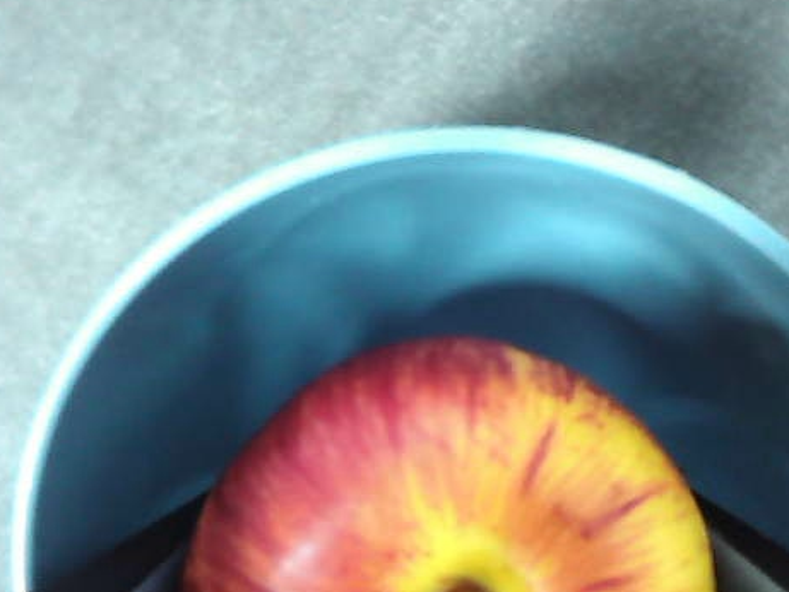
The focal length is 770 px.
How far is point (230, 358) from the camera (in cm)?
13.0
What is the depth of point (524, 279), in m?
0.140
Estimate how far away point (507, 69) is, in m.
0.140
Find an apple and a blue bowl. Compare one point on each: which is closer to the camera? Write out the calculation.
Apple: pixel (452, 527), depth ≈ 8.8 cm
Blue bowl: pixel (577, 250), depth ≈ 13.1 cm
Comparison: 8.8 < 13.1
Closer: apple
